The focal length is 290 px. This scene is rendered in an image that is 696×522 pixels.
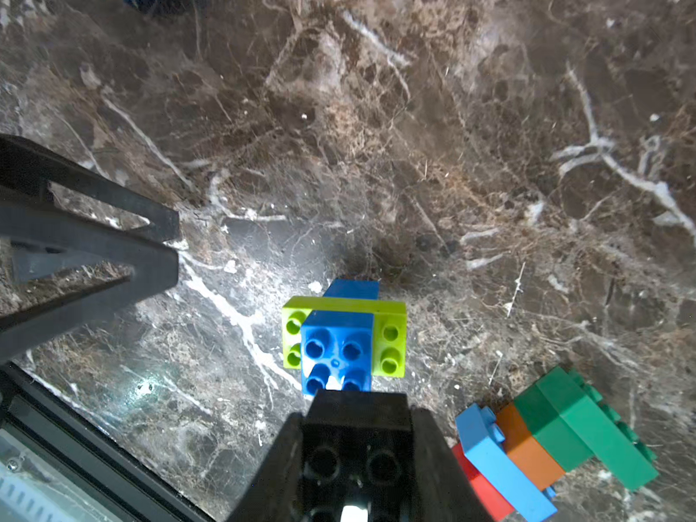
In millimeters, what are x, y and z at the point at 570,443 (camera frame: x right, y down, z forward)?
(131, 100, 168)

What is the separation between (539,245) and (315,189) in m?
0.15

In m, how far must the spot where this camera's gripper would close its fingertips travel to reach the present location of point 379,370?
0.06

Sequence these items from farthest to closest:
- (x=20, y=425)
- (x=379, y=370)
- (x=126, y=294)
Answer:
1. (x=20, y=425)
2. (x=379, y=370)
3. (x=126, y=294)

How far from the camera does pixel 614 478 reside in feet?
0.66

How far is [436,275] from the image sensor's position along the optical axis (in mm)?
194

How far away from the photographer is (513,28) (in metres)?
0.16

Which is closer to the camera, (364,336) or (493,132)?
(364,336)

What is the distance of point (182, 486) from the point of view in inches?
10.26

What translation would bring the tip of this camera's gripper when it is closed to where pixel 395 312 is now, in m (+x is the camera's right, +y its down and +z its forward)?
(0.019, -0.027, 0.049)

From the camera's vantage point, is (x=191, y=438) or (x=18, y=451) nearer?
(x=191, y=438)

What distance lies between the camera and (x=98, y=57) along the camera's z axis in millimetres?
201

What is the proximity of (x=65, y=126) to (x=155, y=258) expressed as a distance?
17.7cm

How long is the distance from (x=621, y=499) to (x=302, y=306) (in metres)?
0.26

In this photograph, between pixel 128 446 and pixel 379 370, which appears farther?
pixel 128 446

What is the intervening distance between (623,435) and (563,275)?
0.09 metres

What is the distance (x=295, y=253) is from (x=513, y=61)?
172 millimetres

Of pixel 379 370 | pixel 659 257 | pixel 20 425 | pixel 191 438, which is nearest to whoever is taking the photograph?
pixel 379 370

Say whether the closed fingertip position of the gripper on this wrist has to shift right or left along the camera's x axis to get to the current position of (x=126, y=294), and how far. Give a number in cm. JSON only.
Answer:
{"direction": "left", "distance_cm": 9.0}

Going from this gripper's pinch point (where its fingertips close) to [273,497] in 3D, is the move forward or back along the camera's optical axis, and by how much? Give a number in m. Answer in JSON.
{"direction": "back", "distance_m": 0.034}

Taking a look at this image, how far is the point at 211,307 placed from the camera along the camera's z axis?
8.78 inches

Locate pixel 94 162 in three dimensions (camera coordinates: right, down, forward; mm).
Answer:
(-181, -66, 215)

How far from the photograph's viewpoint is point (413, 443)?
0.268 feet

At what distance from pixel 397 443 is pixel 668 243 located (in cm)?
20.8

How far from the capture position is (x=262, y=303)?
21.6 cm

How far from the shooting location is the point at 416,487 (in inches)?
2.92

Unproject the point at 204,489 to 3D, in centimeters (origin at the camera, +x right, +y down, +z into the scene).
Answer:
(-12.3, 18.3, 25.7)
